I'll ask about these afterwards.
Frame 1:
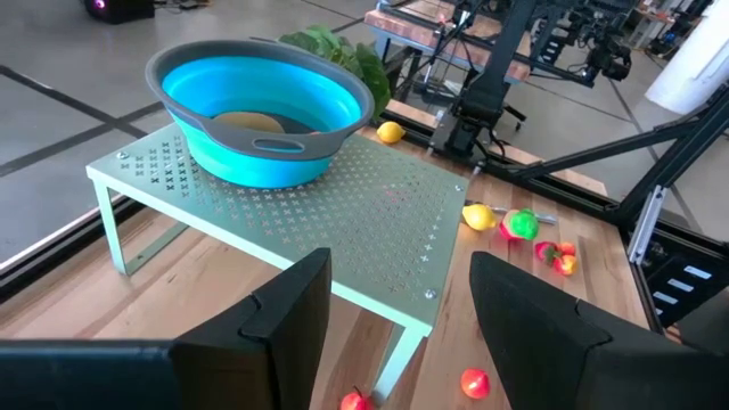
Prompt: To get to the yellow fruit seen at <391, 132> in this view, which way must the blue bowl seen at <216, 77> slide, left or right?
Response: right

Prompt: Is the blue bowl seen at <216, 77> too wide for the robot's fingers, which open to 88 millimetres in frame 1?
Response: yep

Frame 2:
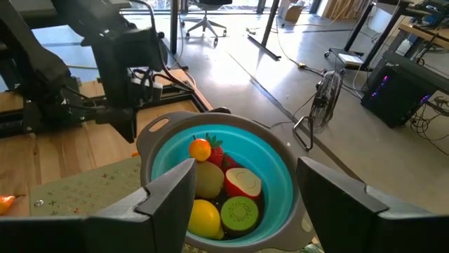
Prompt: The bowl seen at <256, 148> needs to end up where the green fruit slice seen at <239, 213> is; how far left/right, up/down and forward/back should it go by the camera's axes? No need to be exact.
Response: 30 millimetres left, 73 millimetres down, 75 millimetres back

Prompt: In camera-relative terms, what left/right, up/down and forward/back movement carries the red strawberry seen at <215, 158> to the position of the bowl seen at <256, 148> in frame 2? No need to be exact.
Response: 62 millimetres right, 12 millimetres up, 26 millimetres forward

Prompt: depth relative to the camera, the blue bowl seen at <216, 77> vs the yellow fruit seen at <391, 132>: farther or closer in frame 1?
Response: closer

